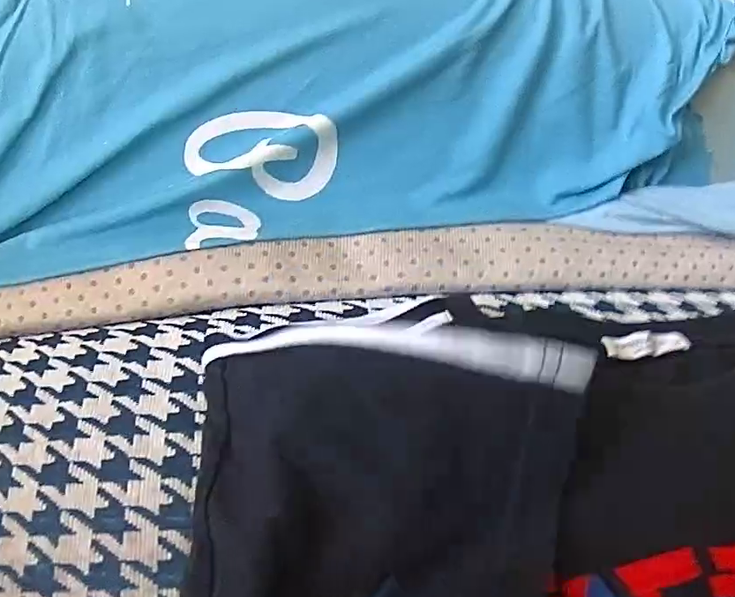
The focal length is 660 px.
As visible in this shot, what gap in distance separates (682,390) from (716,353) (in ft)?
0.143

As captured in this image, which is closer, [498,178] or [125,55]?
[125,55]

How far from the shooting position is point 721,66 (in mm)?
339

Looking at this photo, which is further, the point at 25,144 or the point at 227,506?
the point at 25,144

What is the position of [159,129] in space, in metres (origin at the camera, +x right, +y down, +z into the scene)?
(-0.105, -0.087, 0.312)

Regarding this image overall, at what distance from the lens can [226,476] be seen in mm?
209

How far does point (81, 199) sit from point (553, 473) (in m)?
0.260

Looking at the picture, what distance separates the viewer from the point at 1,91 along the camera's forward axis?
292 mm

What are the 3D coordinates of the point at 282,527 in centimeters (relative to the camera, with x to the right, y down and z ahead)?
(-2.6, 6.5, 18.4)

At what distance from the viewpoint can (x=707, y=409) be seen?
9.47 inches

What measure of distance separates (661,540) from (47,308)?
28.6cm

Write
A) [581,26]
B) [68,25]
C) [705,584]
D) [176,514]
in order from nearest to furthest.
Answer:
[705,584] < [176,514] < [68,25] < [581,26]

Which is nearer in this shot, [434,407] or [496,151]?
[434,407]

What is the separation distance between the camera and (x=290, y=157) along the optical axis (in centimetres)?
32.1

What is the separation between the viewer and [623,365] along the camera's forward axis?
266 millimetres

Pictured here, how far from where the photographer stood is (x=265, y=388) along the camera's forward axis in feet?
0.752

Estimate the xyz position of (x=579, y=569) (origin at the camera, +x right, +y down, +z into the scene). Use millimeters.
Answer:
(65, 84, 186)

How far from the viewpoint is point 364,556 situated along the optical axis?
18.4 cm

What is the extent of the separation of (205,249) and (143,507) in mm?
138

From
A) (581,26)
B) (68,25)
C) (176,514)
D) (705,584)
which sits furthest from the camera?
(581,26)

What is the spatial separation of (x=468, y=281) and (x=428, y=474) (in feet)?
0.452

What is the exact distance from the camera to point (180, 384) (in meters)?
0.263

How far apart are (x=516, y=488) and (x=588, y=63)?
0.240 m
